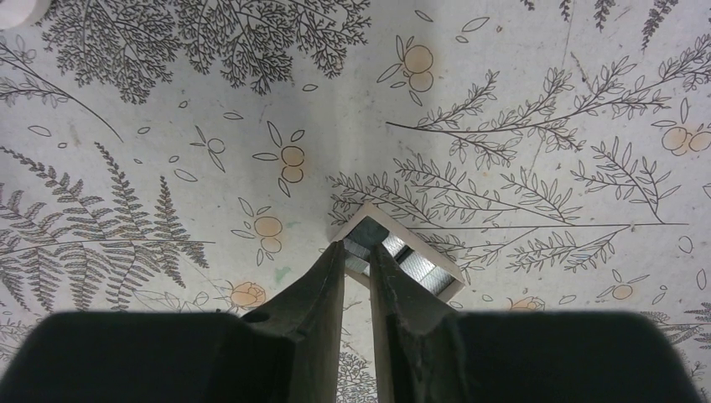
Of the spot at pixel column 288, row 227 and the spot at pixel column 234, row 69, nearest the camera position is the spot at pixel column 234, row 69.
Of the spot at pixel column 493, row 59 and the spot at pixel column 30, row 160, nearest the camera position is the spot at pixel column 493, row 59.
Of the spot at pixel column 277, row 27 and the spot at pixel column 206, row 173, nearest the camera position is the spot at pixel column 277, row 27.
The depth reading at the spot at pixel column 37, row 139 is 14.9 cm.
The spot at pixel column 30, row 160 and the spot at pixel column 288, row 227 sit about 11.3 cm from each other.
